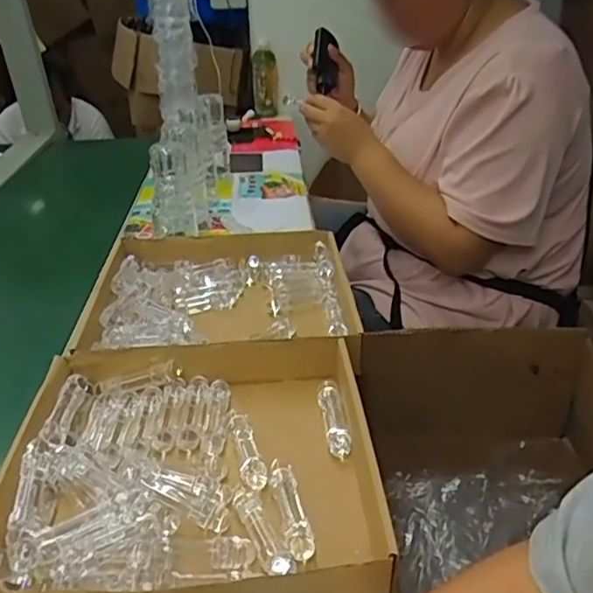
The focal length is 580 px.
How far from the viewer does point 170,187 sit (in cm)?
84.3

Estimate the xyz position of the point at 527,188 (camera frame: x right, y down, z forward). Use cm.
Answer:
(31.1, -14.5, 77.8)

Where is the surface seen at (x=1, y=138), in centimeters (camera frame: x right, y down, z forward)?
(-116.2, -62.1, 226.4)

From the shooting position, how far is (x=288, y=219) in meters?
1.096

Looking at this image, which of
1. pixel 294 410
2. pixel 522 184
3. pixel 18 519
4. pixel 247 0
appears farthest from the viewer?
pixel 247 0

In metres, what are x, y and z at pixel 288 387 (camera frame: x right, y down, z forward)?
(-0.009, 0.102, 0.645)

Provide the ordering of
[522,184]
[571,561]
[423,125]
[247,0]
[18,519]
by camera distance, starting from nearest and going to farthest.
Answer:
[571,561] → [18,519] → [522,184] → [423,125] → [247,0]

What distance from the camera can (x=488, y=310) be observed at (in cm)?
93.1

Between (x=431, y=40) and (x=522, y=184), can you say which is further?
(x=431, y=40)

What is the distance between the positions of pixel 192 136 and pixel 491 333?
564 mm

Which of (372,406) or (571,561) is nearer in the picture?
(571,561)

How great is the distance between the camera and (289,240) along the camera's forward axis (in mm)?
879

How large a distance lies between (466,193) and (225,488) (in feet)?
1.672

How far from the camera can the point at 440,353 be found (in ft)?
3.006

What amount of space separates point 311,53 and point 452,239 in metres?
0.388

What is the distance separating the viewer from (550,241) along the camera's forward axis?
902mm

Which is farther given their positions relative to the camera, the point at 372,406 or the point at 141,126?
the point at 141,126

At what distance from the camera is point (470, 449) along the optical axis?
0.997 meters

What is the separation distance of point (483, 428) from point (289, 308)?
0.429m

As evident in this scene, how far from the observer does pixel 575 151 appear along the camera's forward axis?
81.9 cm

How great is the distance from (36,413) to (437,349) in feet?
1.947

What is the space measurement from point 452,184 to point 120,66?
5.683 feet

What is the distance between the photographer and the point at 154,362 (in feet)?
2.036
